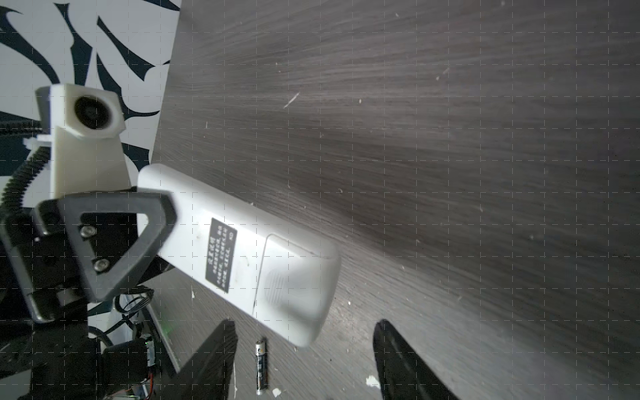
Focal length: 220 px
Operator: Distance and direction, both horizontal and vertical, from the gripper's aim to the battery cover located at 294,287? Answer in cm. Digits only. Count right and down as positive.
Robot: 0, -1
